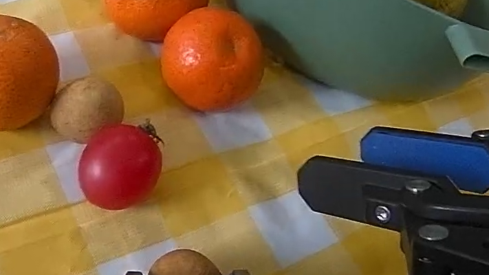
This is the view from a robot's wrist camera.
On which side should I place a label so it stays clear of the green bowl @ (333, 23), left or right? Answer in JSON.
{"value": "left"}
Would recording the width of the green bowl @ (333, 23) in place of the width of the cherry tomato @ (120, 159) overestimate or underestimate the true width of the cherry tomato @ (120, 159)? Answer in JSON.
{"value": "overestimate"}
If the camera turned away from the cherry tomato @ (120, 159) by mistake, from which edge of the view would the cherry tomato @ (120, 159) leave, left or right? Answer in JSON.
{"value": "left"}
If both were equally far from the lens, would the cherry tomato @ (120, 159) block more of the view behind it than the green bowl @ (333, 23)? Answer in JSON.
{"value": "no"}
